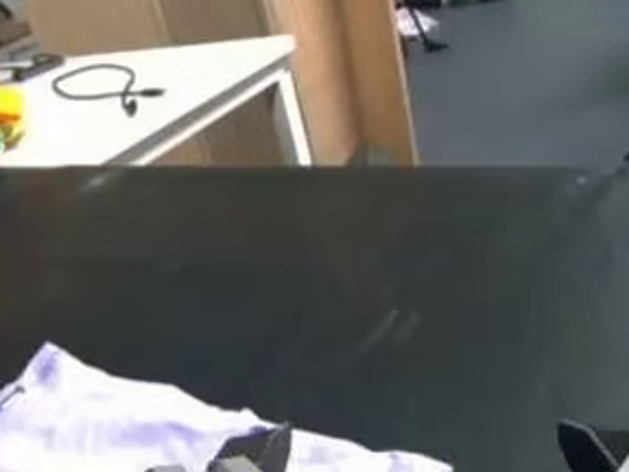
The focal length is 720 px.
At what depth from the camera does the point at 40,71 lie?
1.557 m

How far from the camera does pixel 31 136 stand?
1116 millimetres

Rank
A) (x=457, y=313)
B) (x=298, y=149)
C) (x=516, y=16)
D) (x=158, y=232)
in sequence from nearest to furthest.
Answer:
(x=457, y=313) < (x=158, y=232) < (x=298, y=149) < (x=516, y=16)

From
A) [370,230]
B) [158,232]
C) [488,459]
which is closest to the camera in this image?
[488,459]

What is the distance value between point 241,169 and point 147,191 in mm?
103

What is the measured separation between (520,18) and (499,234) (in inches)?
161.51

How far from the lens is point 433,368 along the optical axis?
420 mm

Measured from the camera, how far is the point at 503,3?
15.388 feet

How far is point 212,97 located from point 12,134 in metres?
0.295

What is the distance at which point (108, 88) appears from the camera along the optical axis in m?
1.289

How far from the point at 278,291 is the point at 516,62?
3330 mm

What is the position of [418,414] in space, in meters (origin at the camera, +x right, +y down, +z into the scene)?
(0.058, 0.098, 0.390)

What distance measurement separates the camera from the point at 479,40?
4035 millimetres

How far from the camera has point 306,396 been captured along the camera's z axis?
1.403 ft

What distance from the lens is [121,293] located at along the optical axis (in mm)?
600

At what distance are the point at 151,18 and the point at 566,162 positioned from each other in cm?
147.3

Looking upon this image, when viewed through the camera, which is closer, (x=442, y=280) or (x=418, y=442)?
(x=418, y=442)

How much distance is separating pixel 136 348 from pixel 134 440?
5.83 inches

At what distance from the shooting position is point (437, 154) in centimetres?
276.1

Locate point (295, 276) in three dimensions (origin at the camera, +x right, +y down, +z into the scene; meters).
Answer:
(-0.013, 0.031, 0.556)

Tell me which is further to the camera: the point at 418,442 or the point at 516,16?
the point at 516,16

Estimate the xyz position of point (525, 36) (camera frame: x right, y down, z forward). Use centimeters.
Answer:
(116.9, -110.1, 391.8)

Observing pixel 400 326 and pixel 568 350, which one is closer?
pixel 568 350
